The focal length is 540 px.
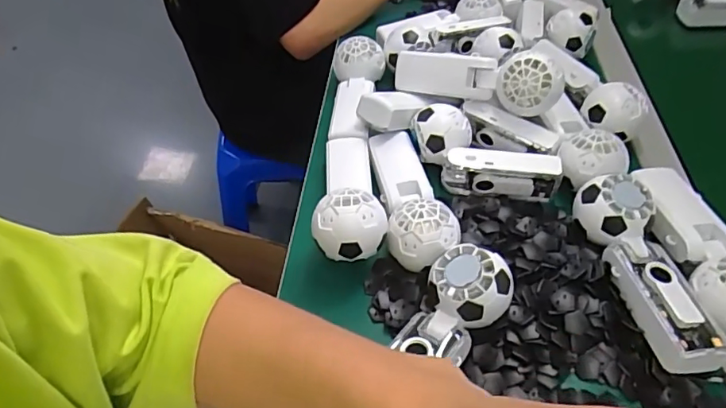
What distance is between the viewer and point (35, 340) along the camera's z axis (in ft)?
0.861

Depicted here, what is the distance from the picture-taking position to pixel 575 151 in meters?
0.510

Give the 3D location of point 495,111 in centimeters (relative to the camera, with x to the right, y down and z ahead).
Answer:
(13.6, -9.5, 55.3)

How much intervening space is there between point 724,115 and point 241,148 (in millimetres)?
898

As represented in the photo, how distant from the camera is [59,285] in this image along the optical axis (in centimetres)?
26.5

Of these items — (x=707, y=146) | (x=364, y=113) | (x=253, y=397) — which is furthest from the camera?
(x=707, y=146)

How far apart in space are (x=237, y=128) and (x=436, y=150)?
699 mm

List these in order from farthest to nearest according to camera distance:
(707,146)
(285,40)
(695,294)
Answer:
(707,146)
(285,40)
(695,294)

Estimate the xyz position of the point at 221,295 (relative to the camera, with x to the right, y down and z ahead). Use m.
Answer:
(-0.087, 0.056, 0.326)

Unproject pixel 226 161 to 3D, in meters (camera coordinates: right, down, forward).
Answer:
(-0.279, -0.086, 1.088)

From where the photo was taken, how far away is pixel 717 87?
0.865 metres

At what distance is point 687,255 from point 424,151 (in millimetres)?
245

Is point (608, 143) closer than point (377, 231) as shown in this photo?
No

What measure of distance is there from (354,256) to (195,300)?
0.153 meters

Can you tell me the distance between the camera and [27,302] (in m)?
0.256

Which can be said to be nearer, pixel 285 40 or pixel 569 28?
pixel 569 28

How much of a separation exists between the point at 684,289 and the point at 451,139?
23.5 cm

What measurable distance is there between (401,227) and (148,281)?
209 mm

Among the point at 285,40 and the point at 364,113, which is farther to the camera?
the point at 285,40

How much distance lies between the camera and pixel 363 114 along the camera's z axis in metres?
0.559

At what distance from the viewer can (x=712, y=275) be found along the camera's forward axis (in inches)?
16.18

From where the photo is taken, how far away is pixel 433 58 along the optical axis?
0.576m

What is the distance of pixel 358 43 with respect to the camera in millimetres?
636
